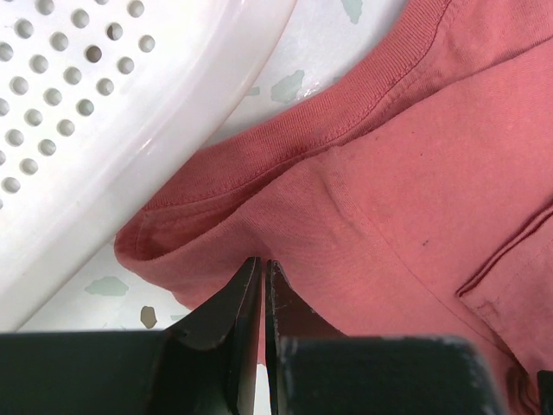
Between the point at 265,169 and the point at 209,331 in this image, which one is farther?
the point at 265,169

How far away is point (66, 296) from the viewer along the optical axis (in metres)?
0.166

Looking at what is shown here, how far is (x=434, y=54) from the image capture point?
0.459 feet

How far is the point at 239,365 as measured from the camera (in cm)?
6.3

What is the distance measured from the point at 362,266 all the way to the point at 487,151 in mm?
80

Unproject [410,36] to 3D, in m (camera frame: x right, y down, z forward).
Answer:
(0.053, -0.071, 0.136)

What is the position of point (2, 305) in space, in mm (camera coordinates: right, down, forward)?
(-137, 46, 163)

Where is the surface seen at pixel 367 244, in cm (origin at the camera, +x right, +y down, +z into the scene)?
(4.1, 1.6, 16.2)

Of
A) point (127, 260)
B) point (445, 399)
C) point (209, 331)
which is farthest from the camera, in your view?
point (127, 260)

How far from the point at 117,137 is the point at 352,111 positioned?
10.0cm

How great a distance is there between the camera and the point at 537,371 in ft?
0.639

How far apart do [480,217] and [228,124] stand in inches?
5.10

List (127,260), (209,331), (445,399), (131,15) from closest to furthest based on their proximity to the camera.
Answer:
(445,399) → (209,331) → (131,15) → (127,260)

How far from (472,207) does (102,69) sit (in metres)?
0.175

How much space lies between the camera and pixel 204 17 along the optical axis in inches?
5.10

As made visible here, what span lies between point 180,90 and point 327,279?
0.355 ft

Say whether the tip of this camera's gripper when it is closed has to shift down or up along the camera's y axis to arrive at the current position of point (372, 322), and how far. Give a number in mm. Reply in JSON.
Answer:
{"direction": "down", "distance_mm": 37}

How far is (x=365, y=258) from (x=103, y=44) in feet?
0.475

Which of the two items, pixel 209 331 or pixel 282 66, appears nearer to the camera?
pixel 209 331

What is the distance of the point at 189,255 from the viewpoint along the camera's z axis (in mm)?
149

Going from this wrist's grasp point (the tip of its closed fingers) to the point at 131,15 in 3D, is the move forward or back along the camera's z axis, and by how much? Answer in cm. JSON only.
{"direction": "back", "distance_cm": 2.1}

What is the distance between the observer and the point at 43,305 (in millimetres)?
166

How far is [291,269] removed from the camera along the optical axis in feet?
0.533

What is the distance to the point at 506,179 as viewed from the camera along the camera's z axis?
0.527 ft

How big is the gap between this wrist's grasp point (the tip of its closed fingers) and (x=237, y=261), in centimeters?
1.5

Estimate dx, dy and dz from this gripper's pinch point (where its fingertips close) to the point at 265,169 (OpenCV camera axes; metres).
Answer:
(0.001, -0.042, 0.000)
